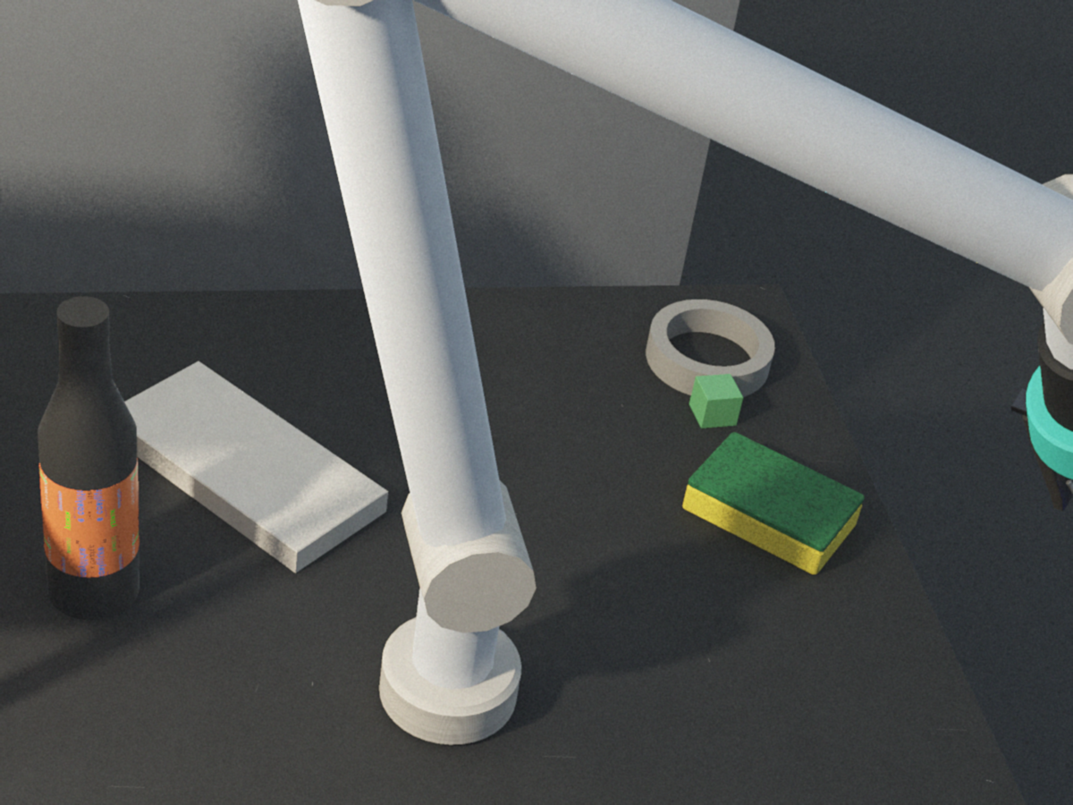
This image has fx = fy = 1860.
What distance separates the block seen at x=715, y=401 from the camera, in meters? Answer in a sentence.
The block seen at x=715, y=401 sits 1.44 metres from the camera.
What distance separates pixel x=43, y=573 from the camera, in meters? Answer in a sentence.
Pixel x=43, y=573 sits 1.25 metres from the camera.
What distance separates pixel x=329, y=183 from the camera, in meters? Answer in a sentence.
Pixel x=329, y=183 sits 1.78 metres from the camera.
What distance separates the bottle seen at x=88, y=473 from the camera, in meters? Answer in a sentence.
The bottle seen at x=88, y=473 sits 1.14 metres from the camera.
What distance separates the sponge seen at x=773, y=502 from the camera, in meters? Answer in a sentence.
The sponge seen at x=773, y=502 sits 1.35 metres from the camera.
